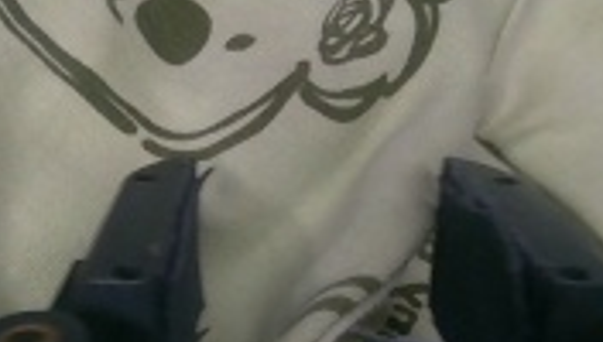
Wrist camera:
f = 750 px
[INFO] camera-to-point at column 292, row 251 distance: 107 mm
[INFO] the point at column 162, row 145 camera range: 115 mm
[INFO] the point at column 505, row 104 depth from viewpoint: 139 mm
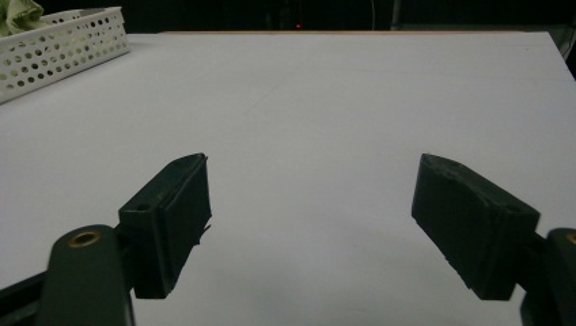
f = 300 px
[INFO] camera-to-point at column 343, row 261 distance: 153 mm
[INFO] the point at column 314, row 249 camera range: 161 mm
[INFO] the point at column 121, row 203 depth from viewpoint: 207 mm
